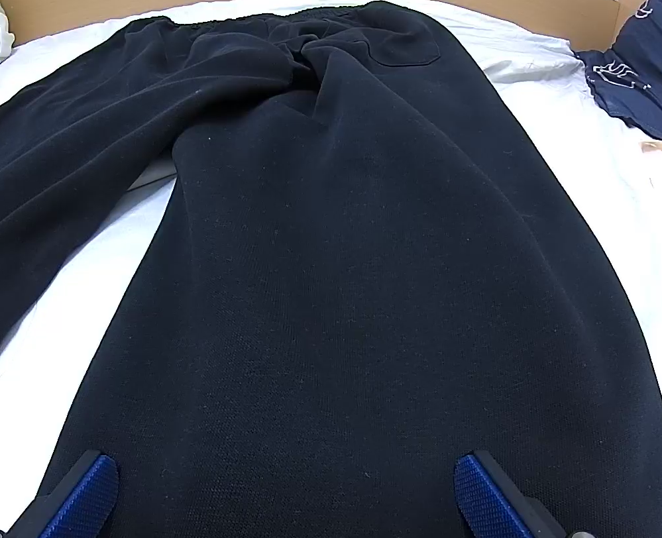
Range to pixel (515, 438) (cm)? Maybe 10.6 cm.
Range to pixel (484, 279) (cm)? Maybe 14.2 cm.
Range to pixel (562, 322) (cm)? Maybe 12.8 cm.
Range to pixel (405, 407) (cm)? Maybe 11.5 cm.
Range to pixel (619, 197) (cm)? Maybe 25.4 cm.
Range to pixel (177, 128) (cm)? Maybe 20.6 cm.
